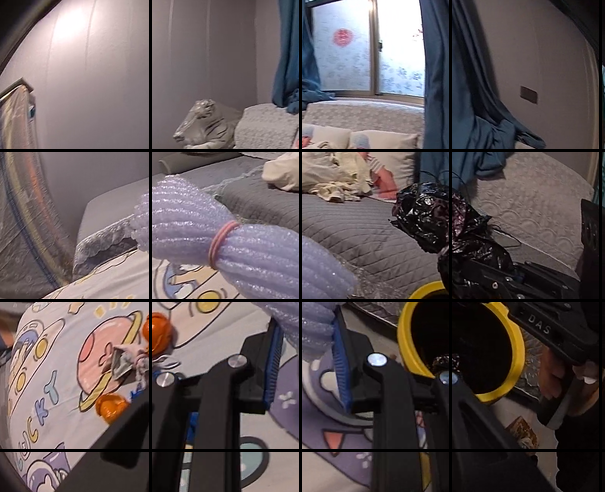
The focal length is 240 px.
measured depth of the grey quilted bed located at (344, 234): 82.7 centimeters
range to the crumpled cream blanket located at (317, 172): 108.5 centimeters
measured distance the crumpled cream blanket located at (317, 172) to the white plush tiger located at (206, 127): 135.0 centimeters
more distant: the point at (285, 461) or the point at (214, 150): the point at (214, 150)
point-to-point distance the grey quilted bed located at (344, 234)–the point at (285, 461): 72.8 centimeters
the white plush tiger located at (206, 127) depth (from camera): 179.5 centimeters
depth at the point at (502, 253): 15.6 centimeters
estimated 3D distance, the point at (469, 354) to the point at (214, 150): 214.7 centimeters
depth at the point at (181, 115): 174.1 centimeters
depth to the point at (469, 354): 40.5 centimeters
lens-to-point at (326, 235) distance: 86.2 centimeters
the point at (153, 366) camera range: 25.5 centimeters
